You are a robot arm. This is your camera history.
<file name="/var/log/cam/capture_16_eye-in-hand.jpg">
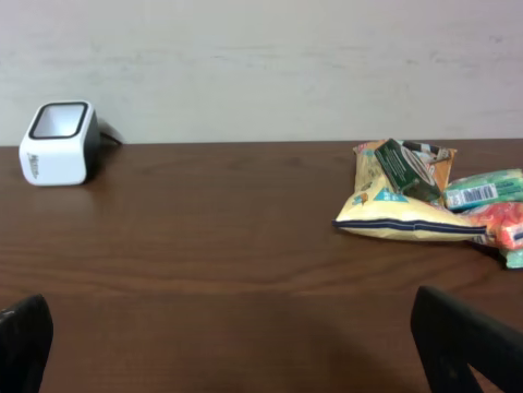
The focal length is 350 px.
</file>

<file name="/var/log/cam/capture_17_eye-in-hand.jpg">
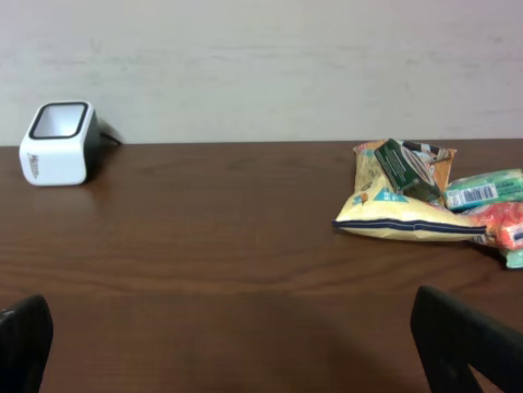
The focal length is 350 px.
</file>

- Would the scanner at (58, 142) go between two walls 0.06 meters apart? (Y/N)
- N
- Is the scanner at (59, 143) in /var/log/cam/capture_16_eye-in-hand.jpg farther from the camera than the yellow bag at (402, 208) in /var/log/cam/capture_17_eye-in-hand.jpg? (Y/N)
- Y
